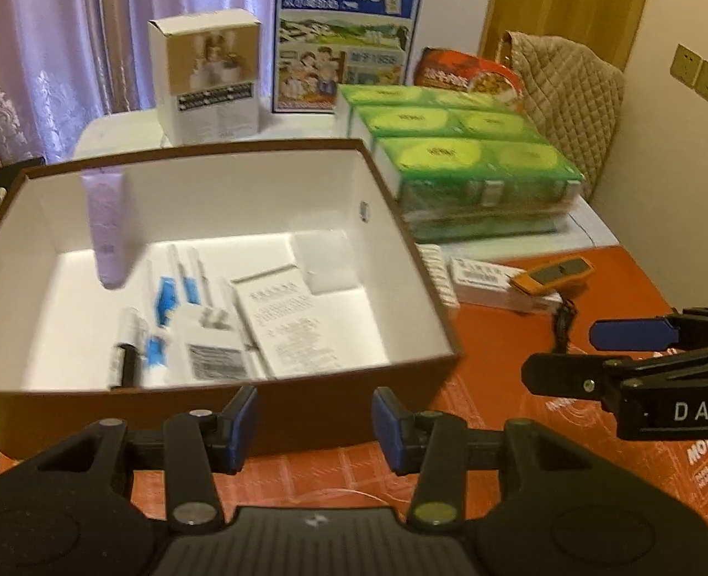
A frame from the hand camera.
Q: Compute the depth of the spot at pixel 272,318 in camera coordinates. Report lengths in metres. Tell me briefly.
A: The distance from the camera to the spot at pixel 272,318 is 0.326 metres.
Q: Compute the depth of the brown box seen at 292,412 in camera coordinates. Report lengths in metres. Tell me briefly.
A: The distance from the camera to the brown box seen at 292,412 is 0.228 metres.
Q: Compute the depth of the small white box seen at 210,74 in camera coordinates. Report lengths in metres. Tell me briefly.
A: The distance from the camera to the small white box seen at 210,74 is 0.476 metres.
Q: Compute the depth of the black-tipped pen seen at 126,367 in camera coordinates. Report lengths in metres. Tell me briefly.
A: The distance from the camera to the black-tipped pen seen at 126,367 is 0.288 metres.
